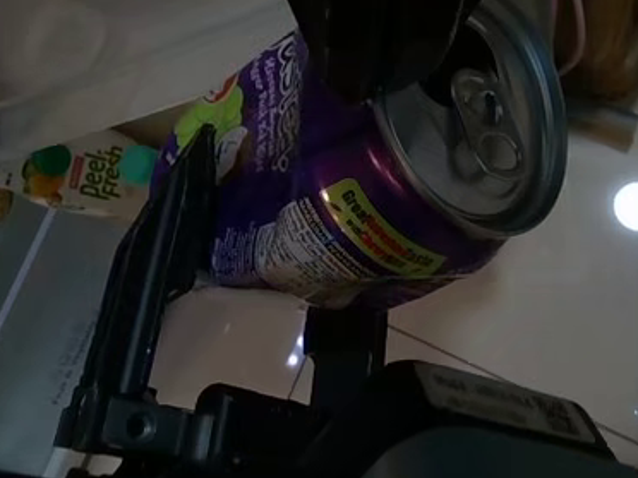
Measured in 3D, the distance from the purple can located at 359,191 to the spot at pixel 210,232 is 0.055 meters.
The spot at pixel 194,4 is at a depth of 0.295 meters.
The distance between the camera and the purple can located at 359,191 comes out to 0.109 meters.
